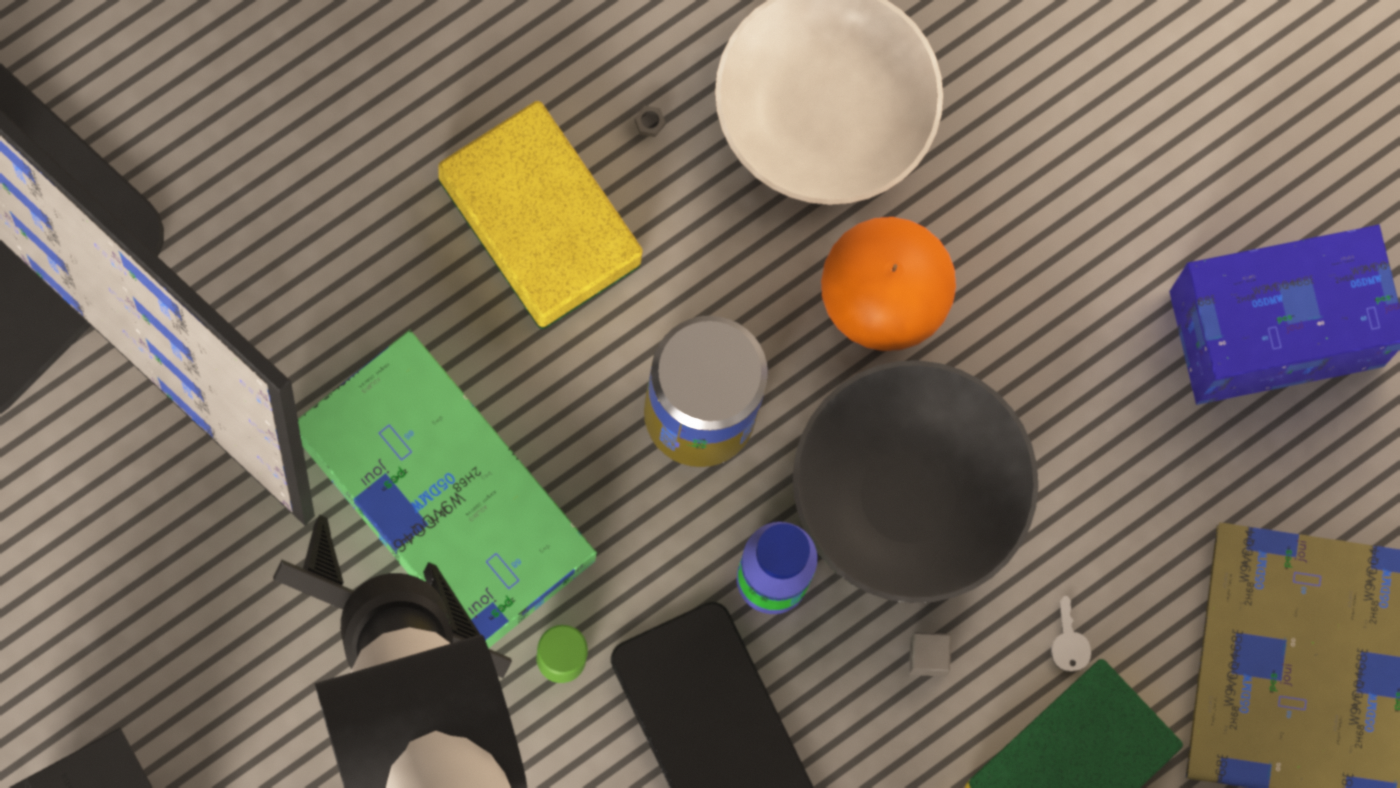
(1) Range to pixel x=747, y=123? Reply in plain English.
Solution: It's roughly 287cm from the lens.
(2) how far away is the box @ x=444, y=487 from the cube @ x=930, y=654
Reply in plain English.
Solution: My estimate is 30cm.
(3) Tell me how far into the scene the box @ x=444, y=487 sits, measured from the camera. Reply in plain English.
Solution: Close to 279cm.
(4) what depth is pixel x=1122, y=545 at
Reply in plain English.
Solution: The camera is 284cm from pixel x=1122, y=545.
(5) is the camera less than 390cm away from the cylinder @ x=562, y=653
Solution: yes
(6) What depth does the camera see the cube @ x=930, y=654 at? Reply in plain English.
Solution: Somewhere near 280cm.
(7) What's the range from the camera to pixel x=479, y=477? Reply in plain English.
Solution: Approximately 279cm.
